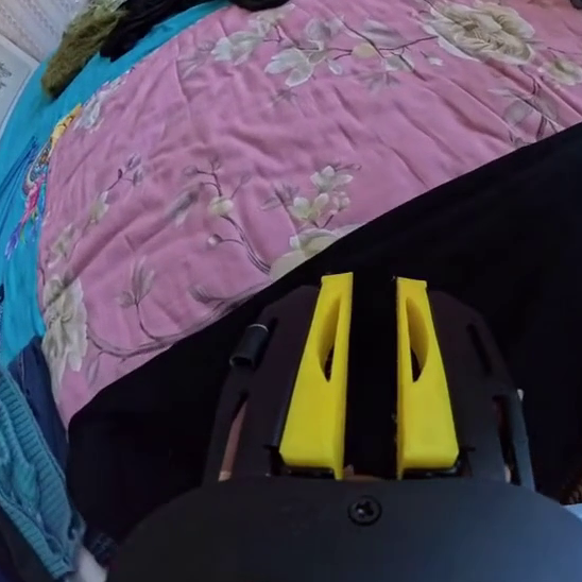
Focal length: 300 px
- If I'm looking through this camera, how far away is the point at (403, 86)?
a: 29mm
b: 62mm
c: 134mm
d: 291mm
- d
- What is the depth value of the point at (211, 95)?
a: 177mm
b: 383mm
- b
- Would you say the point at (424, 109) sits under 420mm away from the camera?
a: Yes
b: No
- a
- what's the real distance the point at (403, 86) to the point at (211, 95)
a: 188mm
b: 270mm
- b
